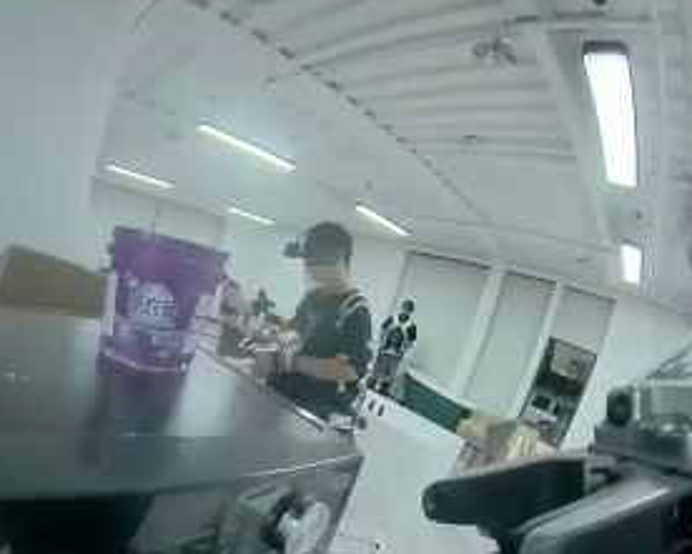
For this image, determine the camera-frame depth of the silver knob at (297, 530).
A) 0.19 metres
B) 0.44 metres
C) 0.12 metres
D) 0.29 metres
D)

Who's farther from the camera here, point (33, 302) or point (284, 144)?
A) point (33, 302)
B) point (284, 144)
B)

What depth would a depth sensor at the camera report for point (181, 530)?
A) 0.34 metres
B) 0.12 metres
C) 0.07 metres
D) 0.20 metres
D)

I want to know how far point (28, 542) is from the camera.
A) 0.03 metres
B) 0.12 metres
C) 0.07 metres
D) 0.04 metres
B)

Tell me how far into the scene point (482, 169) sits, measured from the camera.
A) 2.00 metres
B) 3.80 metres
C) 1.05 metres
B)

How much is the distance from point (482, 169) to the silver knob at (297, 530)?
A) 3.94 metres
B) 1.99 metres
A)

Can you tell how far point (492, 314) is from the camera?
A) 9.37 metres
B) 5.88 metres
B)

